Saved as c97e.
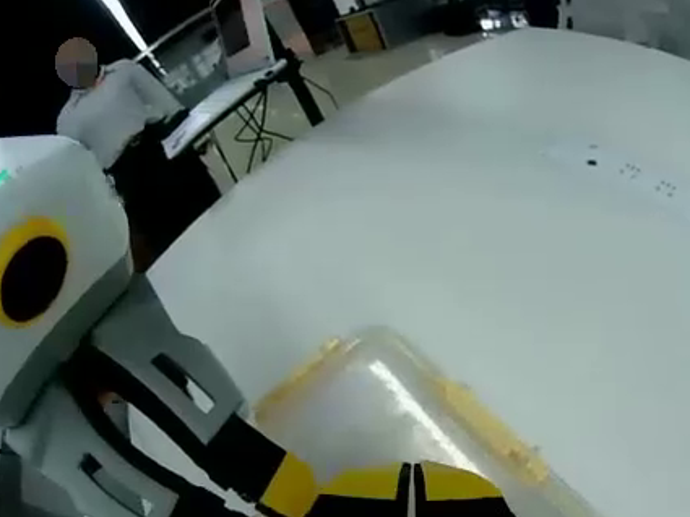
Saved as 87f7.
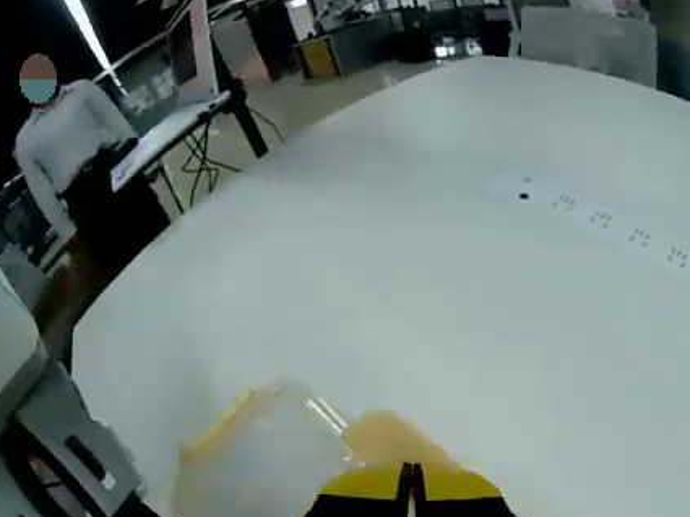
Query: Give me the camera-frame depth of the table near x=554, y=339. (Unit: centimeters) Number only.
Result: 20.2
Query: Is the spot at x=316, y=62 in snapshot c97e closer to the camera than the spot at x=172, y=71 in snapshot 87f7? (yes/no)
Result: no
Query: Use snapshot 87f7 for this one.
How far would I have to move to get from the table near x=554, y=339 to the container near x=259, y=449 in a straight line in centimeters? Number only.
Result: 23.0
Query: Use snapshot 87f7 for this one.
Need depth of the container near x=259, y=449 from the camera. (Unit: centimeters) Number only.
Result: 22.1
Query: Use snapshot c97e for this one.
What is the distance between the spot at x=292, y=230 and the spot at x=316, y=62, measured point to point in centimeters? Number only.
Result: 618.2
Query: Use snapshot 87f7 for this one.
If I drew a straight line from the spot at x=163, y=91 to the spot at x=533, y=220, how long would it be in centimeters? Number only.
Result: 552.1
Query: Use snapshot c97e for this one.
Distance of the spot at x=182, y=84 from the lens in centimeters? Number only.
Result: 442.9
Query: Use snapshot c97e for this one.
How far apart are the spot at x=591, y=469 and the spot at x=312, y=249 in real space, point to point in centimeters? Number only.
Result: 32.2
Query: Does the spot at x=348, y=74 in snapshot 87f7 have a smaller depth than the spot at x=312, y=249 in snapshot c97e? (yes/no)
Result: no
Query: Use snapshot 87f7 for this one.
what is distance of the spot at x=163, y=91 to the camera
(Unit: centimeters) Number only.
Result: 420.2
